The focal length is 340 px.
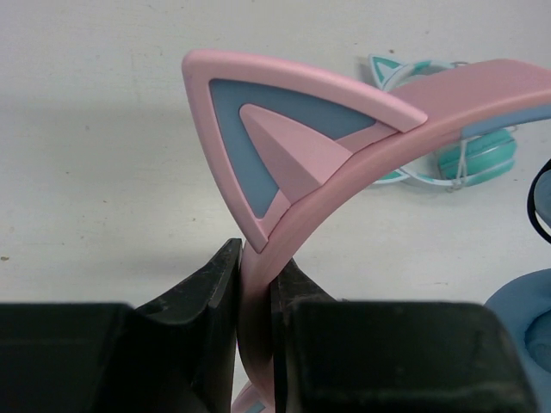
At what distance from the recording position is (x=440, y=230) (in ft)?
1.507

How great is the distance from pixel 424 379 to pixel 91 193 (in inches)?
15.12

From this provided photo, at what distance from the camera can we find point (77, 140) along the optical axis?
0.358 m

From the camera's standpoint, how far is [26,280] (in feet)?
1.084

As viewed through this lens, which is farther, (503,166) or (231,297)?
(503,166)

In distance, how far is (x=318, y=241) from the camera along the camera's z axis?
413 mm

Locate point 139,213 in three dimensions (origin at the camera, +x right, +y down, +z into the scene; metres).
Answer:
(-0.140, 0.004, 0.365)

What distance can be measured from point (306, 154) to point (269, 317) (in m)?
0.054

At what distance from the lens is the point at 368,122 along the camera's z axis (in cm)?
7.6

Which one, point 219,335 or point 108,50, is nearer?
point 219,335

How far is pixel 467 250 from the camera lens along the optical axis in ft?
1.531

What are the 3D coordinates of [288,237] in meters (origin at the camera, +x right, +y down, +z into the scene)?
(0.005, 0.007, 0.091)

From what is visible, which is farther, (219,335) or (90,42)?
(90,42)

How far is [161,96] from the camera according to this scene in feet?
1.265

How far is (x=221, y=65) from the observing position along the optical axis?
69mm

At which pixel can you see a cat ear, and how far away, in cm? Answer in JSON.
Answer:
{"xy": [293, 129], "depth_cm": 7.8}

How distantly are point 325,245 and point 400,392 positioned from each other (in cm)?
39.1
